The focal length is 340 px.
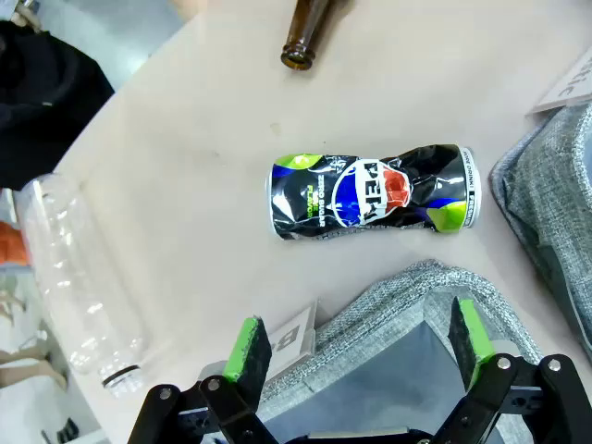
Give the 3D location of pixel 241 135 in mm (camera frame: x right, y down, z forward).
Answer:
(-46, -78, 276)

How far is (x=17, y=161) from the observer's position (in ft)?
1.584

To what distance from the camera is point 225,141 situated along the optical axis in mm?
280

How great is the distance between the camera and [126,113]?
318mm

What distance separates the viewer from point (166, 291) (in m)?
0.282

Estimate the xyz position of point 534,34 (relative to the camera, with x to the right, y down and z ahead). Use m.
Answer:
(0.218, -0.176, 0.214)

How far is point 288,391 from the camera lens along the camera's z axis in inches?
9.36

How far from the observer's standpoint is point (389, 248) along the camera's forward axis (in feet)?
0.776

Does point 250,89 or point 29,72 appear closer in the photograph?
point 250,89

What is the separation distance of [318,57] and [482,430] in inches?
11.16

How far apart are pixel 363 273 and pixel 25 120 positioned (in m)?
0.621

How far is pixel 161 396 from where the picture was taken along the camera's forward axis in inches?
3.57

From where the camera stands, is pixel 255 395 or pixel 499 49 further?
pixel 499 49

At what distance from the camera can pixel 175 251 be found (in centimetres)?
28.3

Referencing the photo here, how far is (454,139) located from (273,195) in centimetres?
14.5

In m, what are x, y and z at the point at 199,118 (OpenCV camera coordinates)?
(-0.089, -0.100, 0.290)

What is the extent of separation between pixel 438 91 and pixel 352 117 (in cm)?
7.4

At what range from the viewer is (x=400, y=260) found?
23.4 centimetres

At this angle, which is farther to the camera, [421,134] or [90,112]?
[90,112]

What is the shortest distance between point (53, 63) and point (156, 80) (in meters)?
0.373

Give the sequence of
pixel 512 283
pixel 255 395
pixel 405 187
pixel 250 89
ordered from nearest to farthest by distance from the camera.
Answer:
1. pixel 255 395
2. pixel 405 187
3. pixel 512 283
4. pixel 250 89

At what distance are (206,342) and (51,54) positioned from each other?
60.5cm

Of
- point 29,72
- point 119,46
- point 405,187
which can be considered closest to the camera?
point 405,187
